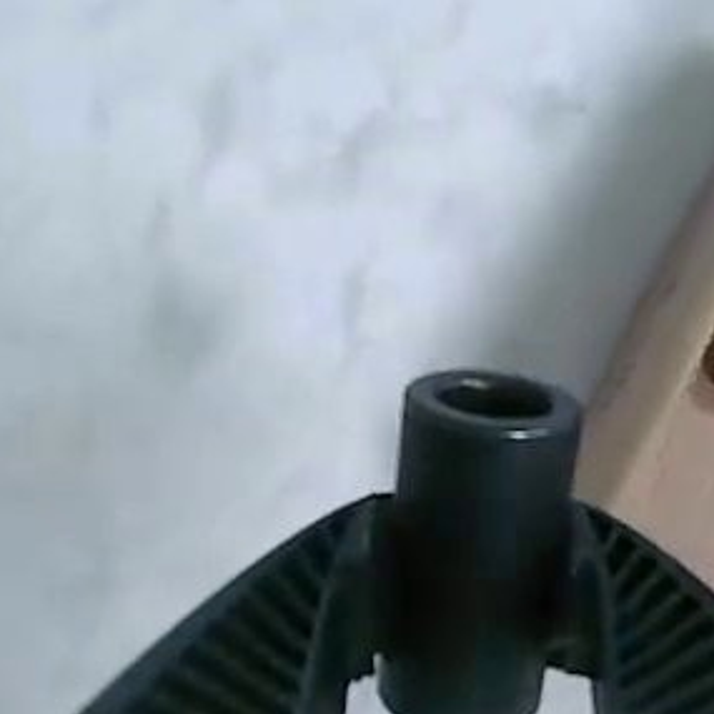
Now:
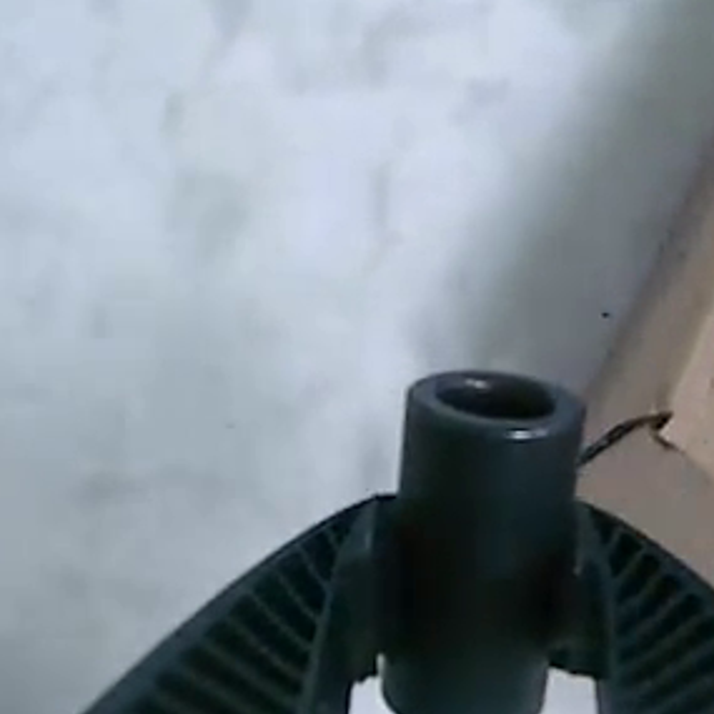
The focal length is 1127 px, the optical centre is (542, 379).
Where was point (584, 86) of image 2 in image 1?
[547, 194]
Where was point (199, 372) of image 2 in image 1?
[179, 474]
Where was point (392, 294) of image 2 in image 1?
[361, 397]
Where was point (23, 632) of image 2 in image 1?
out of view
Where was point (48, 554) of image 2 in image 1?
[38, 649]
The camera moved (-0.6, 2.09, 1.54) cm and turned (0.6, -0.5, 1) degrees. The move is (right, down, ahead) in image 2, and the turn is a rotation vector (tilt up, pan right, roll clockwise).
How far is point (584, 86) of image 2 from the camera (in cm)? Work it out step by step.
Same point in image 1: (547, 194)
Lens distortion: small
Corrected for the turn = (547, 194) rotated by (-0.6, 0.5, -1) degrees = (554, 206)
Parallax in y = 206 − 86 = 120 px
Pixels from centre = 206 − 379 = -173 px
Depth = (focal length × move down − pixels from centre × move ahead) / parallax = (1127 × 2.09 − (-173) × 1.54) / 120 = (2355.43 − (-266.42)) / 120 = 2621.85 / 120 = 21.8 cm
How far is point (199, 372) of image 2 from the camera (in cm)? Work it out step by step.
Same point in image 1: (179, 474)
Lens distortion: small
Corrected for the turn = (179, 474) rotated by (-0.6, 0.5, -1) degrees = (191, 492)
Parallax in y = 492 − 372 = 120 px
Pixels from centre = 492 − 379 = 113 px
Depth = (focal length × move down − pixels from centre × move ahead) / parallax = (1127 × 2.09 − 113 × 1.54) / 120 = (2355.43 − 174.02) / 120 = 2181.41 / 120 = 18.2 cm
